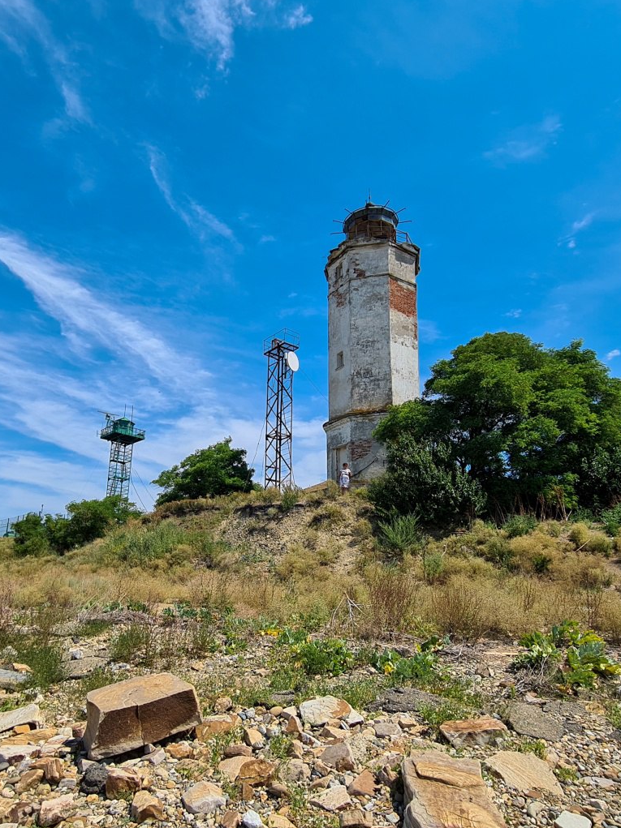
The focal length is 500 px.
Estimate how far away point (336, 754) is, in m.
3.482
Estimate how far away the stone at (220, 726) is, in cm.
403.9
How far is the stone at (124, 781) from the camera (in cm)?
322.4
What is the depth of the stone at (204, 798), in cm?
305.9
